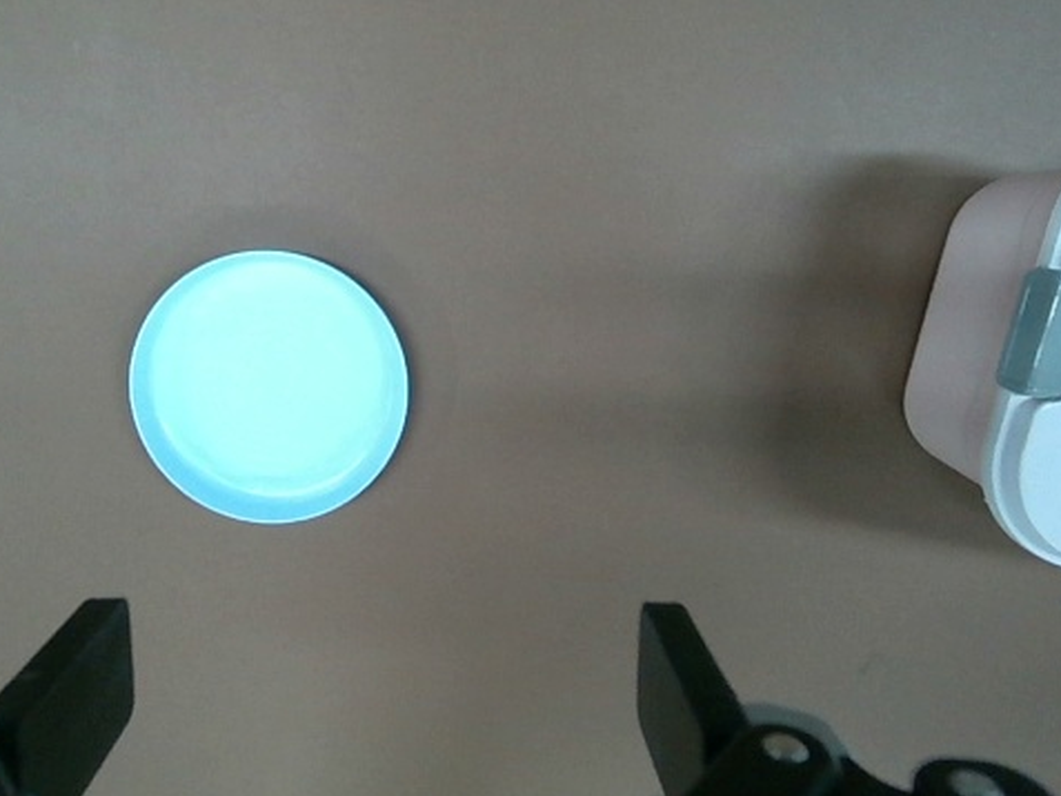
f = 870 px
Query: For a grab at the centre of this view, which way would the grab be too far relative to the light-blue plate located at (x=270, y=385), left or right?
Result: right
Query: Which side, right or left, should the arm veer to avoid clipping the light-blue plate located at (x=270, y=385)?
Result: right
